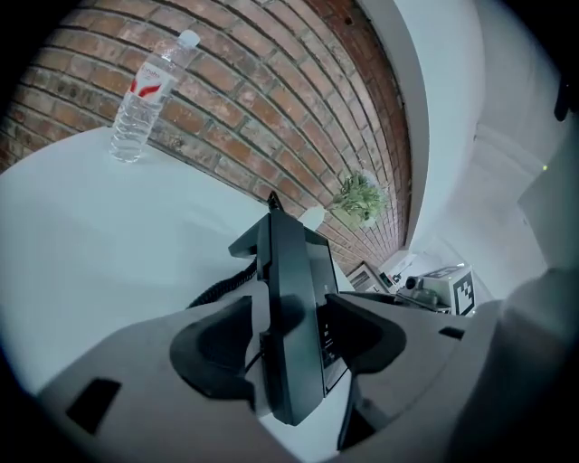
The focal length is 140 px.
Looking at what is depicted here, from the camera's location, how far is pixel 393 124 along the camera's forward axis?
1.365ft

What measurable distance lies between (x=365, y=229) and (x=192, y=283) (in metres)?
1.023

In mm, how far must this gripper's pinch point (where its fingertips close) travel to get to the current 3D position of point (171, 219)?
192

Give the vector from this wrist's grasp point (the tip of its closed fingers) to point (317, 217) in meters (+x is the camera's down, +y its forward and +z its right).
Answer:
(-0.092, 0.287, 0.072)

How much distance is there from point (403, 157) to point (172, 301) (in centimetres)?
99.2

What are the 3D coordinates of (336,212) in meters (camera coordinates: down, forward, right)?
(-0.087, 0.651, 0.228)

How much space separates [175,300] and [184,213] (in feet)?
0.437

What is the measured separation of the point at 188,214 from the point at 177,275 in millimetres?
108

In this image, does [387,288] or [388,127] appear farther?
[387,288]

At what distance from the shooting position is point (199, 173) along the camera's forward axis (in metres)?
0.292

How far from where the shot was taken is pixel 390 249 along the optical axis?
5.893ft

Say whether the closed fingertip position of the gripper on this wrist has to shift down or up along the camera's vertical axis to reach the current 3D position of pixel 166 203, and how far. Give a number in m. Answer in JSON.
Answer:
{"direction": "up", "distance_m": 0.094}

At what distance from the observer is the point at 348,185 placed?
0.368m

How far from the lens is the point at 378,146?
0.475m

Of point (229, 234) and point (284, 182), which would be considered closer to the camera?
point (229, 234)

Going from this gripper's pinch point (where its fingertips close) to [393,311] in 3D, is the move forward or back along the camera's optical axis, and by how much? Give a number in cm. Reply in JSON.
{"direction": "back", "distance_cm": 5.7}

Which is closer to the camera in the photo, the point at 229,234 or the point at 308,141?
the point at 229,234

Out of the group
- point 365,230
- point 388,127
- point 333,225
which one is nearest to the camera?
point 388,127

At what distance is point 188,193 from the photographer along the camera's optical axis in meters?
0.217

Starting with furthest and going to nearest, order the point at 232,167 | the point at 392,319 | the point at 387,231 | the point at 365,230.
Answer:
1. the point at 387,231
2. the point at 365,230
3. the point at 232,167
4. the point at 392,319

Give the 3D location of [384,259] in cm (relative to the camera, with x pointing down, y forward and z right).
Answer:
(49.4, 207.6, 161.0)

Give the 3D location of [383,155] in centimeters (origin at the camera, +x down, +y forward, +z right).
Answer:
(-34.6, 51.8, 42.8)

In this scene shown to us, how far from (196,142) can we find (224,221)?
215 mm

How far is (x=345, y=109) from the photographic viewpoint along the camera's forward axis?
0.330m

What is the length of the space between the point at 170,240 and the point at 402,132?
88.7 centimetres

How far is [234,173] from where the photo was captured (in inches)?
13.61

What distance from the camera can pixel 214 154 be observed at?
0.291 m
